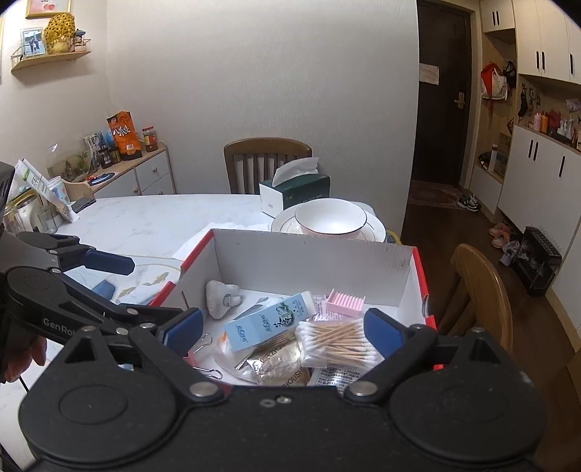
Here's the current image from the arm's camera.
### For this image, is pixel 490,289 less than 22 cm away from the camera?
no

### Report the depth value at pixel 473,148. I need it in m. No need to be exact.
about 2.22 m

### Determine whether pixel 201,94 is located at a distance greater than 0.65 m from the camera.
yes

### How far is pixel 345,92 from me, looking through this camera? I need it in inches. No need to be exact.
about 41 in

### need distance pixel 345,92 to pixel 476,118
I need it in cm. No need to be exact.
about 208 cm

